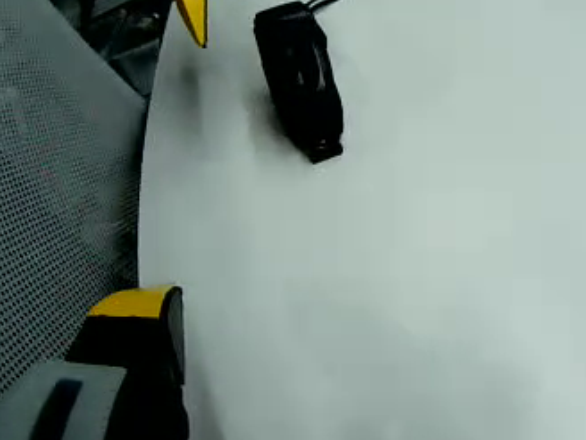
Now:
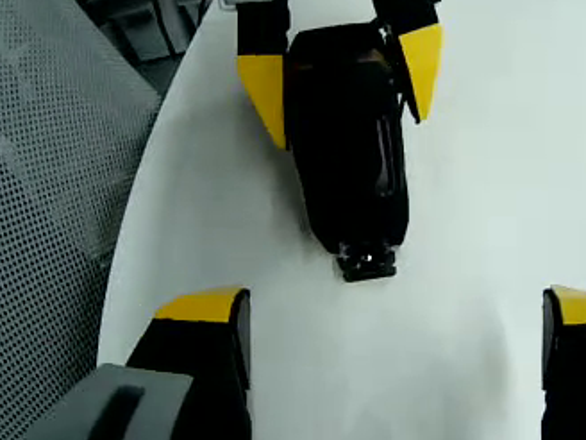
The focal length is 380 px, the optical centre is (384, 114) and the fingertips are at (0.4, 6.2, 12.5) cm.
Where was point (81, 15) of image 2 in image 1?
[77, 38]
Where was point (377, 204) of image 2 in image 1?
[320, 103]
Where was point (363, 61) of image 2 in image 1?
[295, 16]
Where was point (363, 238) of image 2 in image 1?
[317, 135]
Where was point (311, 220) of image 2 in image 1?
[280, 122]
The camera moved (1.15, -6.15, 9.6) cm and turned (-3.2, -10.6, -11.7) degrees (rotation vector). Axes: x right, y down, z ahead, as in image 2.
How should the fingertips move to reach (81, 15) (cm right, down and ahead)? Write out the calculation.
In image 1: (77, 38)
Lens distortion: large, but it mostly cancels out here
With the camera's turn undone = (77, 38) rotated by (3.2, 10.6, 11.7) degrees = (196, -23)
Disparity in x = 196 − 81 = 115 px
Pixels from centre = 196 − 384 = -188 px
Depth = (focal length × move right − pixels from centre × move ahead) / disparity = (380 × 1.15 − (-188) × 9.6) / 115 = (437 − (-1804.8)) / 115 = 2241.8 / 115 = 19.5 cm
Right of the camera ≈ -21.1 cm
Down from the camera ≈ -7.0 cm
From the fingertips = (right, down, depth) − fingertips = (-21.1, -7.0, 19.5) − (0.4, 6.2, 12.5) = (-21.5, -13.2, 7.0) cm
Between the fingers? no
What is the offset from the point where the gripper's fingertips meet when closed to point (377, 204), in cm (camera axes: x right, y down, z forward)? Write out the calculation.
In image 1: (320, 103)
Lens distortion: small
With the camera's turn undone = (320, 103) rotated by (3.2, 10.6, 11.7) degrees = (396, 77)
Disparity in y = 77 − 204 = -127 px
Pixels from centre = 77 − 114 = -37 px
Depth = (focal length × move down − pixels from centre × move ahead) / disparity = (380 × (-6.15) − (-37) × 9.6) / (-127) = (-2337 − (-355.2)) / (-127) = -1981.8 / (-127) = 15.6 cm
Right of the camera = (x − centre x) × depth / focal length = (377 − 384) × 15.6 / 380 = -0.3 cm
Down from the camera = (y − centre y) × depth / focal length = (204 − 114) × 15.6 / 380 = 3.7 cm
From the fingertips = (right, down, depth) − fingertips = (-0.3, 3.7, 15.6) − (0.4, 6.2, 12.5) = (-0.7, -2.5, 3.1) cm
Between the fingers? no
